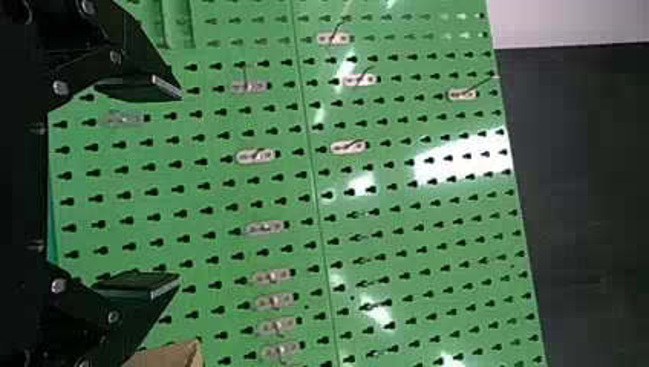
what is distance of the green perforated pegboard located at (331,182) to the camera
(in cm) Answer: 79.6 centimetres
